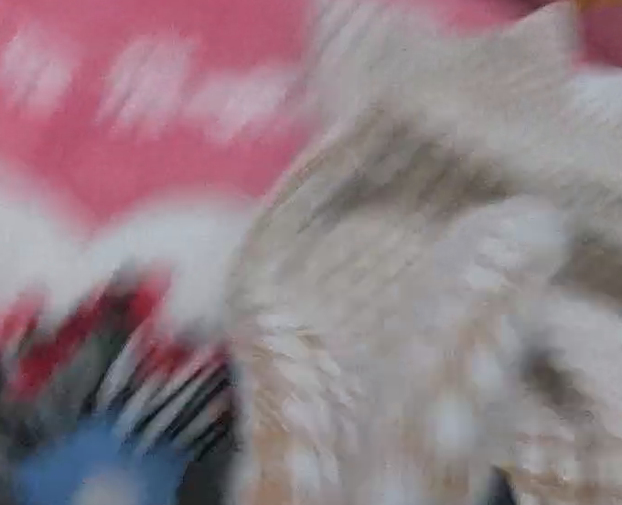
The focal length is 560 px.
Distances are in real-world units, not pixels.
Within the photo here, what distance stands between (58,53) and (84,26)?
0.104ft

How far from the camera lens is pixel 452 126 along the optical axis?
24.9 centimetres

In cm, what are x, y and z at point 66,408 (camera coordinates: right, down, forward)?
(-6.6, 4.1, 13.6)

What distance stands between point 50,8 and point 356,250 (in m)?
0.21

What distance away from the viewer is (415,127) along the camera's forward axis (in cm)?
23.5

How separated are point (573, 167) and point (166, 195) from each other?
8.26 inches

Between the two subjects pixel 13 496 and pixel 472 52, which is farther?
pixel 472 52

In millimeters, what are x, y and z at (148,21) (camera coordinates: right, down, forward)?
(-90, -127, 281)

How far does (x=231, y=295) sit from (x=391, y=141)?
97 millimetres

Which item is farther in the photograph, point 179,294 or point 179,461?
point 179,294

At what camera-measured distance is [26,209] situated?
0.17 metres

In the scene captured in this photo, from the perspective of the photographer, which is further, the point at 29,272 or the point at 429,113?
the point at 429,113

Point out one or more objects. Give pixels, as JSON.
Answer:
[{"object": "garment", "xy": [387, 341]}]

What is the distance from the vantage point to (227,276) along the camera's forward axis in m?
0.18

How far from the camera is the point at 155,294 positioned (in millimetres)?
170

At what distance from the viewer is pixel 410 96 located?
25.1cm

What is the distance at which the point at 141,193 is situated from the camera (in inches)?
7.72

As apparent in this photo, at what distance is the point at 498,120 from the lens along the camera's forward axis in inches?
11.11
